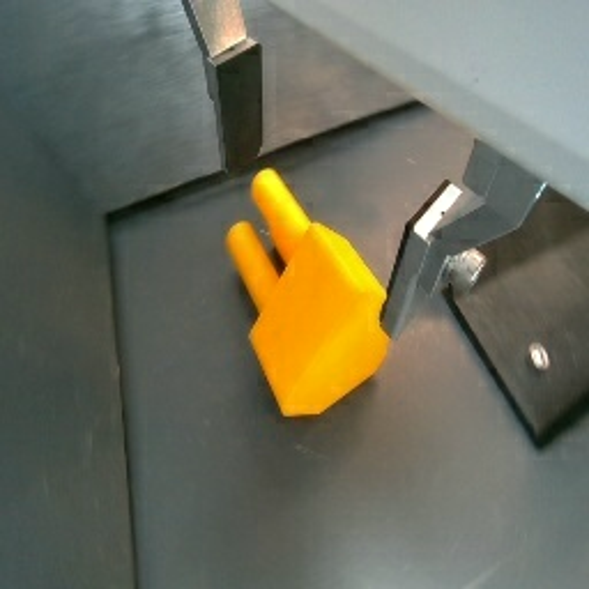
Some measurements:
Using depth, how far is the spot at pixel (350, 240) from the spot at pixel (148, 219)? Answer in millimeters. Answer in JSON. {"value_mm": 154}
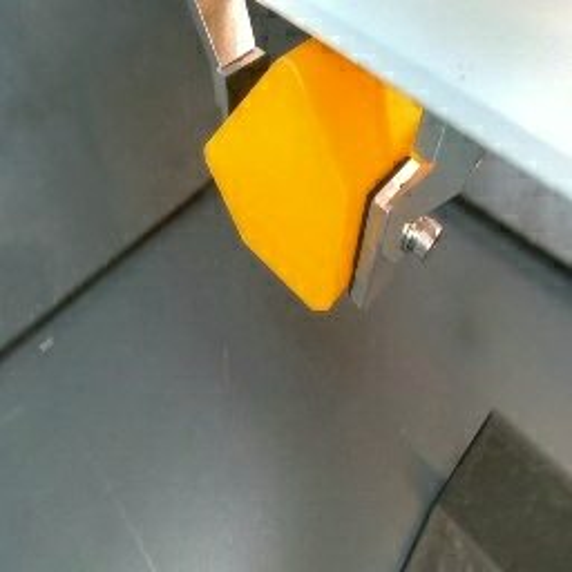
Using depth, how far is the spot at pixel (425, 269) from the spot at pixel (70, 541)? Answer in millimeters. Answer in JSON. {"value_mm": 225}
